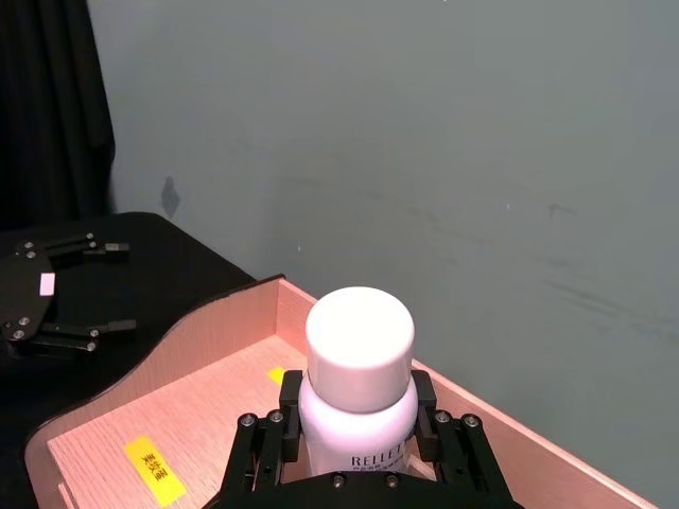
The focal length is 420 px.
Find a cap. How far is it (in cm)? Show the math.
Pixel: (359, 328)
Edges: (360, 287), (360, 411)
Span in pixels = 411 - 287 = 124 px
True span ≈ 4.0 cm
Distance from the camera = focal length * true span / span in pixels = 420 * 4.0 / 124 = 13.5 cm
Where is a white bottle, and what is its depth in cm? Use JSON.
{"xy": [357, 392], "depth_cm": 12.6}
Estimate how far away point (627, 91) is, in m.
0.268
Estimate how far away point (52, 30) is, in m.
0.735
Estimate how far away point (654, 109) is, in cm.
26.1
